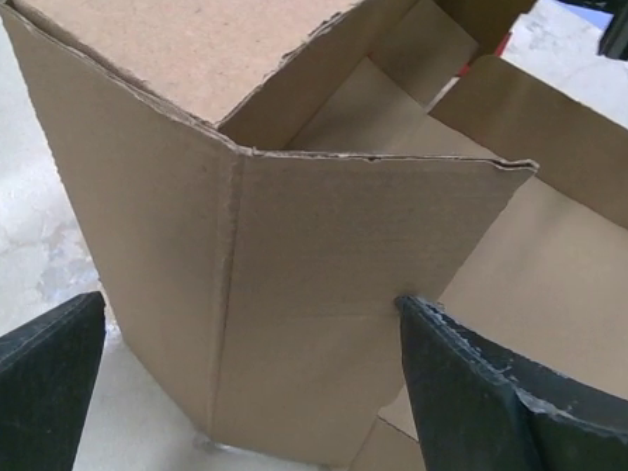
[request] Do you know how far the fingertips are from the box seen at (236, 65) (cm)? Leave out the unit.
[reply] 6.7
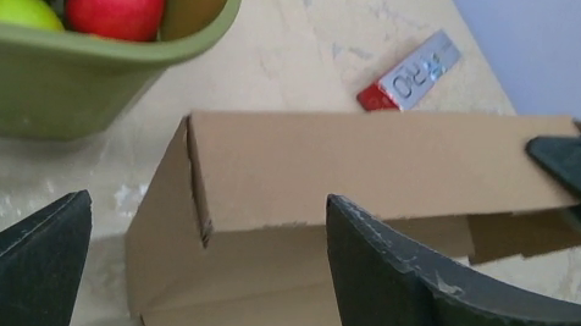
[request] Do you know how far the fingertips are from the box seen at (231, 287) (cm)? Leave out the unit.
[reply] 23.0
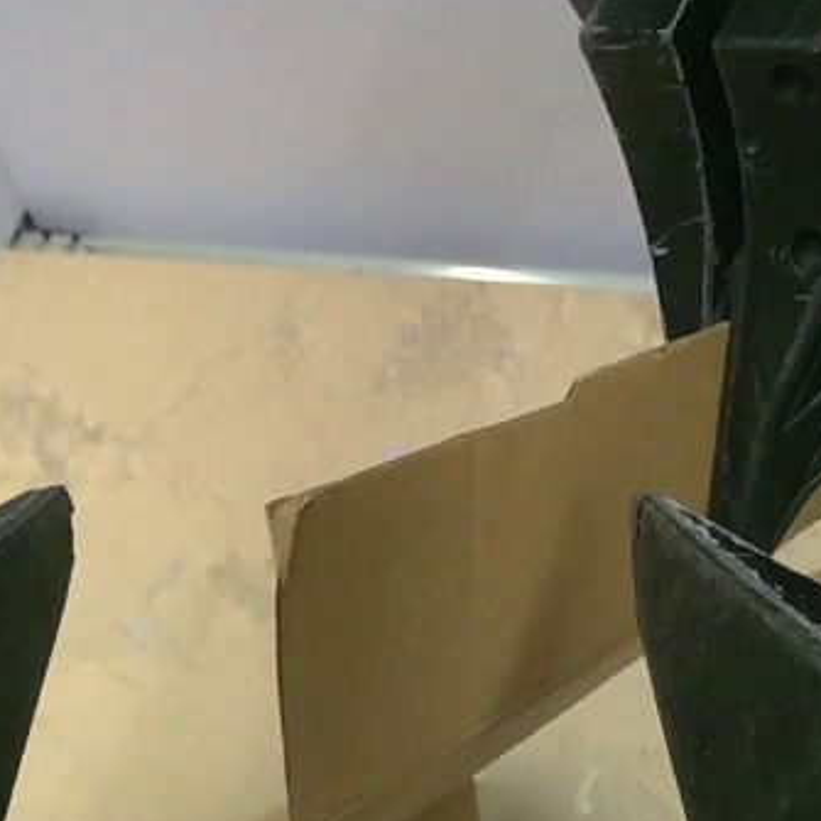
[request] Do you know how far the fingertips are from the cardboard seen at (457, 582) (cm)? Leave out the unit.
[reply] 2.2
